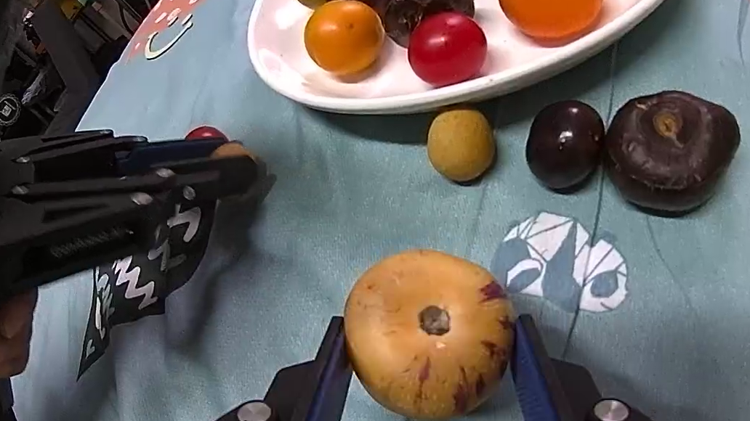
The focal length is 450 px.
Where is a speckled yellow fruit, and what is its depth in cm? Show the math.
Position in the image: (426, 319)
Opposite edges: (429, 250), (429, 419)
Apparent span = 419 - 250 = 169 px
Real span: about 4.3 cm
Distance = focal length * real span / apparent span = 450 * 4.3 / 169 = 11.4 cm
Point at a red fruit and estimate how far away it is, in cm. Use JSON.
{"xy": [446, 47], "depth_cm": 16.7}
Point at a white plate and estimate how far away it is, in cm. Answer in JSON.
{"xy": [288, 70], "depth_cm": 21.8}
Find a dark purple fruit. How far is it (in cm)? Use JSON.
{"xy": [672, 145], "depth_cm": 12.6}
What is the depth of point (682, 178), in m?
0.12
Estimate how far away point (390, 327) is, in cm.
10.3
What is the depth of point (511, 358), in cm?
10.9
